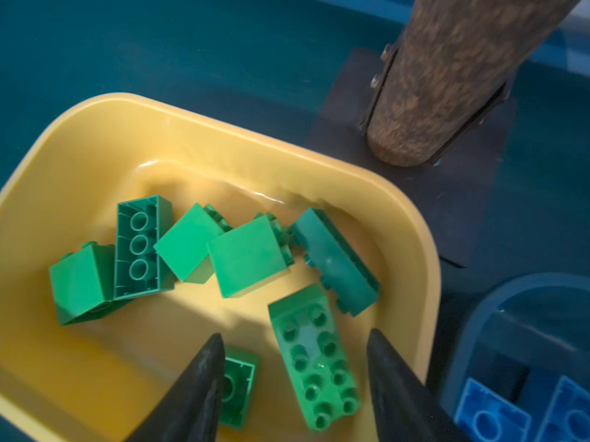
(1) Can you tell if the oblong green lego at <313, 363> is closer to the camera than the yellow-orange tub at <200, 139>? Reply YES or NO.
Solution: YES.
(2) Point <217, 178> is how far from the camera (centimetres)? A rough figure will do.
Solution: 20 cm.
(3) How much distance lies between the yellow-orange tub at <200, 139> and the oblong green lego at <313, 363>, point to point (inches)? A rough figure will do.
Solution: 6 in.
